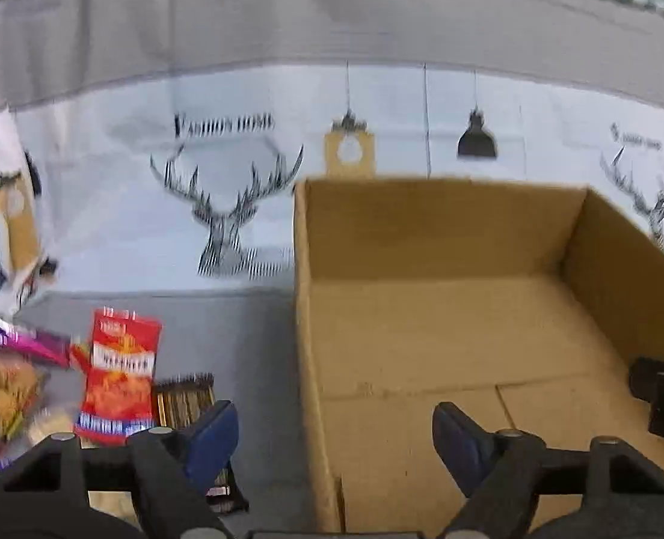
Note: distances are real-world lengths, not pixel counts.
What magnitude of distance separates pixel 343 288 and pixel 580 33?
1.808 ft

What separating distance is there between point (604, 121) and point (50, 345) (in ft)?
2.503

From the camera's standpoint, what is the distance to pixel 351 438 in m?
0.279

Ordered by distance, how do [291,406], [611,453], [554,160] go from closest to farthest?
1. [611,453]
2. [291,406]
3. [554,160]

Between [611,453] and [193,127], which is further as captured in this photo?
[193,127]

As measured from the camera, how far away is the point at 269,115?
519 millimetres

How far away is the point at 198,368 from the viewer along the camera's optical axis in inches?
14.13

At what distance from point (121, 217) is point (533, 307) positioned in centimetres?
48.2

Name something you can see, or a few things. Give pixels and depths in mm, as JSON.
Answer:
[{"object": "dark striped packet", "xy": [186, 400], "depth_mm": 314}, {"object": "red packet", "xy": [121, 375], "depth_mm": 322}, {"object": "deer-and-lamp print cloth", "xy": [242, 190], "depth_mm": 538}, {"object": "open cardboard box", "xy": [470, 334], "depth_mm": 363}]

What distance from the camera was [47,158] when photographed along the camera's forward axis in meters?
0.490

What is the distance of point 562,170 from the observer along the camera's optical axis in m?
0.564

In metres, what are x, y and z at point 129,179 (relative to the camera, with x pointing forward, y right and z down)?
(0.519, -0.256, -0.117)

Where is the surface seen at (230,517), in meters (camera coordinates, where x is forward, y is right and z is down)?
(0.252, -0.067, 0.159)

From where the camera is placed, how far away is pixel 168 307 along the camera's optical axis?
0.418m

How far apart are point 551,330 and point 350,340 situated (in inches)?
7.25

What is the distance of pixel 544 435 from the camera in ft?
0.909

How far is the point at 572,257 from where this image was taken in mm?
416

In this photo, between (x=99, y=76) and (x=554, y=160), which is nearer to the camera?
(x=99, y=76)
